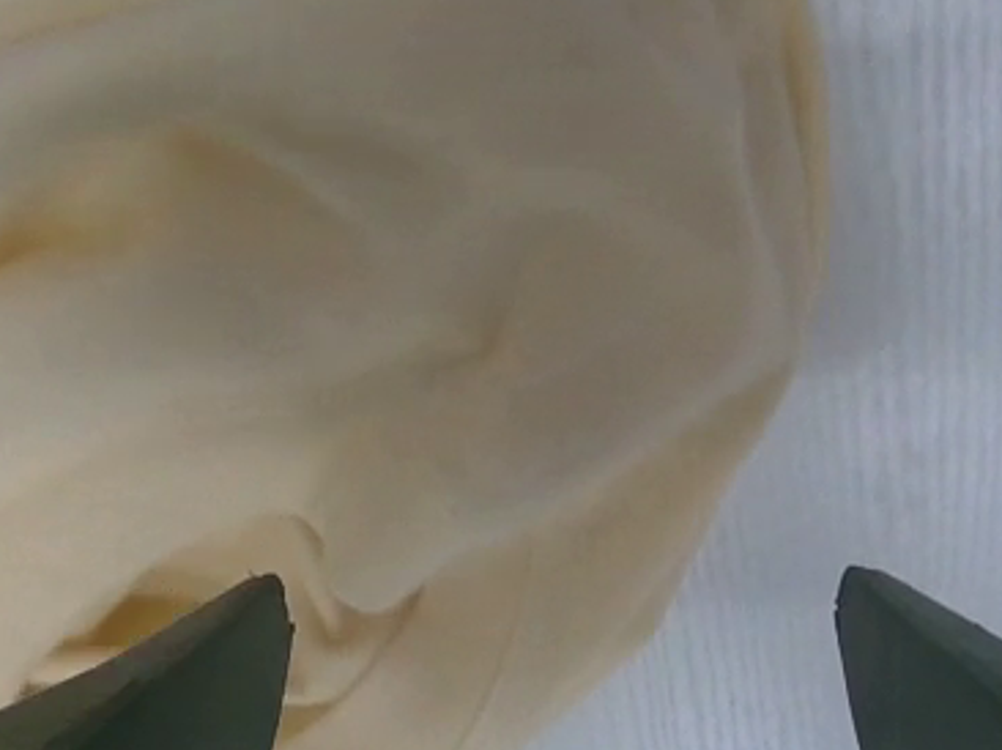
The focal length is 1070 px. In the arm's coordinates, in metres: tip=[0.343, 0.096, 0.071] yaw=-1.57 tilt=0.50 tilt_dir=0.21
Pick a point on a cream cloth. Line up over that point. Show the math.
Cream cloth: pixel (239, 214)
Where the gripper would land: (589, 483)
Error right in the picture: about -0.056 m
Error up in the picture: about 0.046 m
Picture right, in the arm's axes = (cos(yaw), sin(yaw)) = (cos(-1.57), sin(-1.57)) = (0.001, -1.000)
Picture up, in the arm's axes = (-sin(yaw), cos(yaw)) = (1.000, 0.001)
Move = error right * picture right + error up * picture up = -0.056 * (0.001, -1.000) + 0.046 * (1.000, 0.001) = (0.046, 0.056) m
New position = tip + move = (0.343, 0.096) + (0.046, 0.056) = (0.389, 0.152) m
Length of the move = sqrt(0.046^2 + 0.056^2) = 0.072 m
Already lined up (within 0.02 m)? 0.072 >= 0.02, so no
